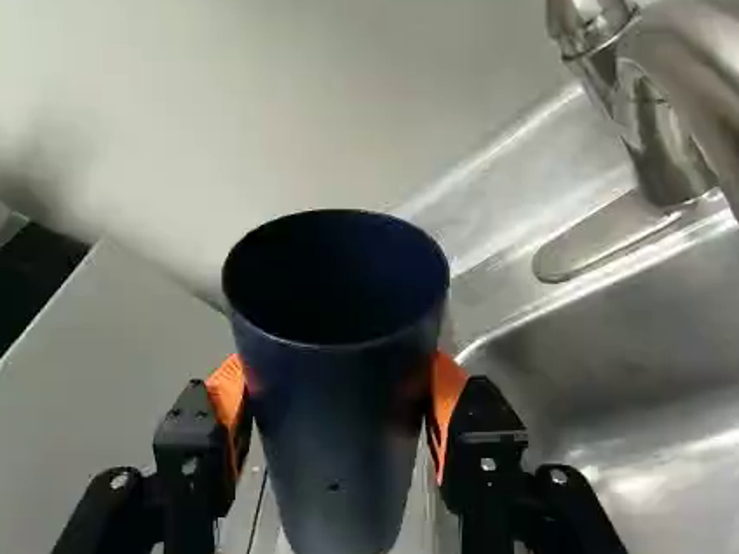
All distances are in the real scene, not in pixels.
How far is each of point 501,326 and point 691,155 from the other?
194 millimetres

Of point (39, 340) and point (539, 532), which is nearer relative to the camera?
point (539, 532)

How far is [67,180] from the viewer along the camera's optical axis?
49.6 cm

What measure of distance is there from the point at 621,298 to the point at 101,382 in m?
0.482

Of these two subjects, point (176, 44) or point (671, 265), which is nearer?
point (671, 265)

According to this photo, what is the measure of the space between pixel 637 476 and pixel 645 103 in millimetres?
370

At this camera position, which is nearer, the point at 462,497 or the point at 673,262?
the point at 462,497

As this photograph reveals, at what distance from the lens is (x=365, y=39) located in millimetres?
386

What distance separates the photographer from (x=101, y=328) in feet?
1.360

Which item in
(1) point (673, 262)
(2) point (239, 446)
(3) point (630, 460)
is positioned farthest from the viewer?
(3) point (630, 460)

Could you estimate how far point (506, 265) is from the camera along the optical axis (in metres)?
0.455

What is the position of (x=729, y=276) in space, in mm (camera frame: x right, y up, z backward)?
(275, 0, -341)

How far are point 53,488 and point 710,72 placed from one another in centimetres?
47.5

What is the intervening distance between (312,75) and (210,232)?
0.247 m

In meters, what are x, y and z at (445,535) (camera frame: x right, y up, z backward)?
(0.057, -0.198, -0.319)

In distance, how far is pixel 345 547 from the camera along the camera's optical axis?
18.3cm

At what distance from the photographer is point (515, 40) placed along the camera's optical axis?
1.263 feet

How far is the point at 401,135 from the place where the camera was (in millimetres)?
444

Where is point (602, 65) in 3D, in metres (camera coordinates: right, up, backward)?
(0.147, 0.135, -0.281)

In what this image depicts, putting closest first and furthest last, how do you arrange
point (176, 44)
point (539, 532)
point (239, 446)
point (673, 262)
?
1. point (539, 532)
2. point (239, 446)
3. point (673, 262)
4. point (176, 44)

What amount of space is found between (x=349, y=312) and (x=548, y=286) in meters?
0.270

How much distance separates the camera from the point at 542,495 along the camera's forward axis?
0.121m

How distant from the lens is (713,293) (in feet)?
1.154
